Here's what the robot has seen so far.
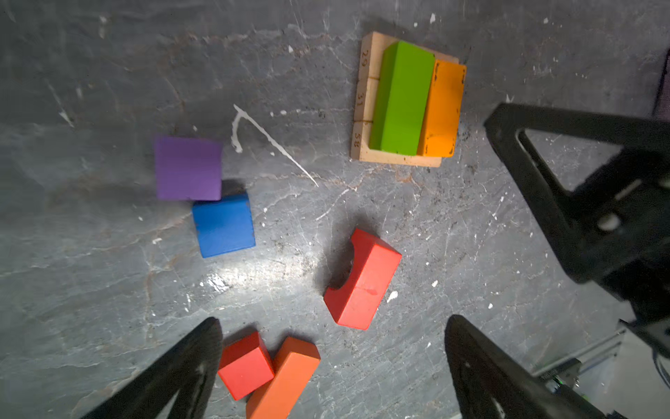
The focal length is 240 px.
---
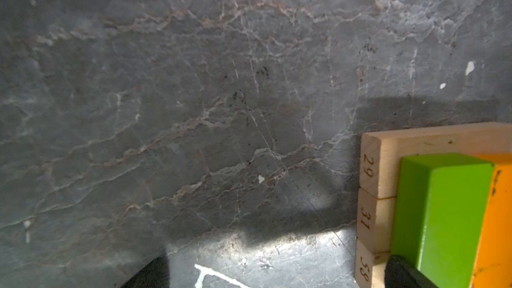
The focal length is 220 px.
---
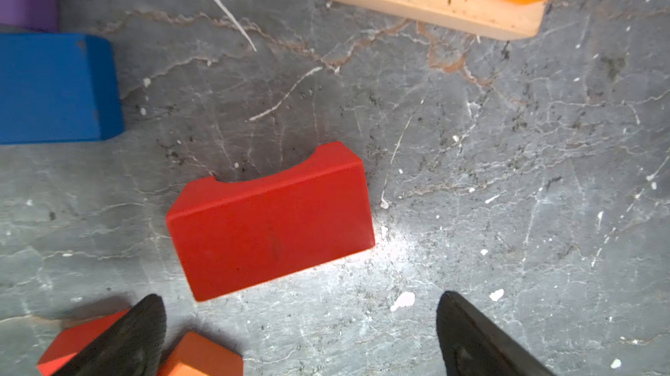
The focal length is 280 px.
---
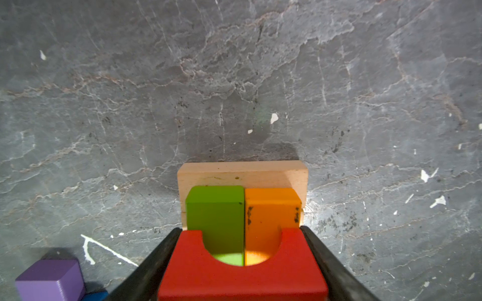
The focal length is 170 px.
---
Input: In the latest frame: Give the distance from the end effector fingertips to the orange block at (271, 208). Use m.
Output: Approx. 0.027 meters.
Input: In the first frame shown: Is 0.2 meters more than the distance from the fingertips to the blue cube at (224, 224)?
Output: Yep.
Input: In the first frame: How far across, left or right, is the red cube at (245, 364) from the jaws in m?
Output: 0.059 meters to the left.
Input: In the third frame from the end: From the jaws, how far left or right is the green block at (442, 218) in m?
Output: 0.063 meters to the right.
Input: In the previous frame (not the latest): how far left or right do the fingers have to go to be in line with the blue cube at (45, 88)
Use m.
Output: 0.072 meters to the left.
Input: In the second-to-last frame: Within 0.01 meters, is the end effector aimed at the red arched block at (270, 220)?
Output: Nope.
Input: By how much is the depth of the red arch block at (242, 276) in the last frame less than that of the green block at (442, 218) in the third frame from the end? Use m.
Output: 0.022 meters.
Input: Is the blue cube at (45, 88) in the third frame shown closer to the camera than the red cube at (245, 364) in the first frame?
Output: Yep.
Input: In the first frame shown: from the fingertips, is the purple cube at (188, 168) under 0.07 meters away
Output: Nope.
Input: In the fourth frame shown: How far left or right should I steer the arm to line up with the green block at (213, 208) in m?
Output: 0.013 meters to the left.
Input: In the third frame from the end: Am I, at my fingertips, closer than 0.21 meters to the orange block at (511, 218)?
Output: Yep.
